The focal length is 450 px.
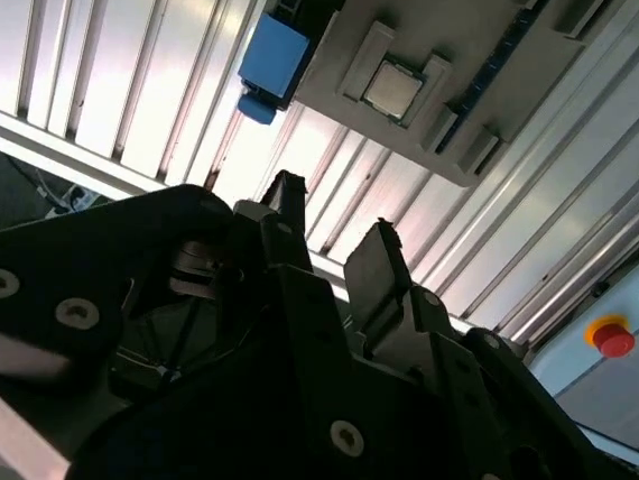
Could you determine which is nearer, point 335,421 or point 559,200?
point 335,421

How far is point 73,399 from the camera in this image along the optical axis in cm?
6.5

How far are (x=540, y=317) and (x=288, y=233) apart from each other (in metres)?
0.417

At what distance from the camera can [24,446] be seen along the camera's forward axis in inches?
2.36

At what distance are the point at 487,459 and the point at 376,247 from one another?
79 millimetres

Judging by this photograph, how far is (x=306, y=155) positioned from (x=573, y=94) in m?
0.208

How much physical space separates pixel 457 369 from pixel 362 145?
11.50 inches

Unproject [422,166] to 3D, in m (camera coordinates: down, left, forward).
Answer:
(-0.061, -0.085, 0.373)

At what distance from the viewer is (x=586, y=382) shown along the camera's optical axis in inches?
17.38

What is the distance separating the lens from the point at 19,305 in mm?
63

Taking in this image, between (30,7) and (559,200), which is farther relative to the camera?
(559,200)

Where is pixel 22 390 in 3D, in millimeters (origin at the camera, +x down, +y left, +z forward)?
(22, 43, 62)

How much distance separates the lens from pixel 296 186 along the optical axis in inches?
5.65

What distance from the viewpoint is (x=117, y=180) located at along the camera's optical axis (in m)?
0.387

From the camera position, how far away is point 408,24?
310 mm

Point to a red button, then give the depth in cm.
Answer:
(616,338), 38.4 cm

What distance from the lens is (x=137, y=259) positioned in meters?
0.084

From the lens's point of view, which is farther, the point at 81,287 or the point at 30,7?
the point at 30,7
